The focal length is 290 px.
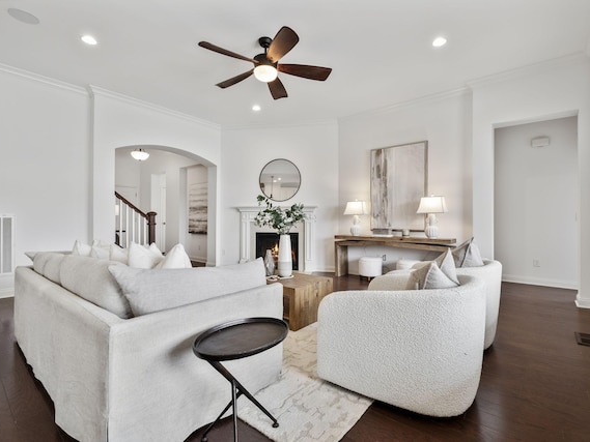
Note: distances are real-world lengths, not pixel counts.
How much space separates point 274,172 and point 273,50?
10.3ft

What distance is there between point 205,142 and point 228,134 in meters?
0.52

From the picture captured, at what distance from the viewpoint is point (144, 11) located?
269 cm

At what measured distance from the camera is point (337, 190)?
554 centimetres

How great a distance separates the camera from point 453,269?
170cm

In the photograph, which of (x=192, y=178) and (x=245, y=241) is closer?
(x=245, y=241)

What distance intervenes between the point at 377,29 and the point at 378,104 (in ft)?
6.68

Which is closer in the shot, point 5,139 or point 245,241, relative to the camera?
point 5,139

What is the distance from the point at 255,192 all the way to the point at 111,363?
16.3 feet

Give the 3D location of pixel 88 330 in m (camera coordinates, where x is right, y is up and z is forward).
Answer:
(-0.82, -0.44, 1.19)

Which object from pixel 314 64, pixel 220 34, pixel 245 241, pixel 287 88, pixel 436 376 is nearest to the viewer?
pixel 436 376

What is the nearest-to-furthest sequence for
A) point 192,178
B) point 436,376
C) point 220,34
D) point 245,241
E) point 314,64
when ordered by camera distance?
point 436,376 < point 220,34 < point 314,64 < point 245,241 < point 192,178

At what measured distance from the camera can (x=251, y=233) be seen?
5930mm

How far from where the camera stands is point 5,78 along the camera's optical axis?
369 centimetres

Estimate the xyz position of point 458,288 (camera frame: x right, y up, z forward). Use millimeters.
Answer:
(811, -332, 1443)

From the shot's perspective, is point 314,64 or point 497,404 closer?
point 497,404

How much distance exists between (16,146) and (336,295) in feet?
14.7

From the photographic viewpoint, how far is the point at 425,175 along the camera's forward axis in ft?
15.0

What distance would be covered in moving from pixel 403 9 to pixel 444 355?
2827mm

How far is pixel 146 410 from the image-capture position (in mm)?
1181

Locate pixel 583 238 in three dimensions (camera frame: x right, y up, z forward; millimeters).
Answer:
(3211, -194, 3226)

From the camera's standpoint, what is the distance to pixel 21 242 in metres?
3.81

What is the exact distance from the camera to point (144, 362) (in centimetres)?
118
